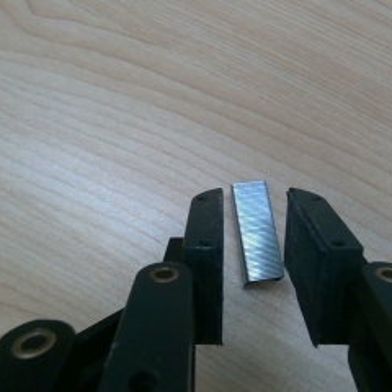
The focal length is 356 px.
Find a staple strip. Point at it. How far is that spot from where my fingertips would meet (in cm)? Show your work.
Where the fingertips would meet: pixel (252, 216), depth ≈ 11.2 cm
Staple strip: pixel (255, 234), depth ≈ 10.6 cm
Forward = object depth - fingertip depth = 10.6 - 11.2 = -0.6 cm
Right of the fingertips ≈ 0.0 cm
Down from the fingertips ≈ 0.5 cm
Straight-line distance = √(forward² + right² + down²) = √((-0.6)² + 0.0² + 0.5²) = 0.8 cm
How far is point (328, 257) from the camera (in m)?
0.072
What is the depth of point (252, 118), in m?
0.149
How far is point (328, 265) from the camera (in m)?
0.072
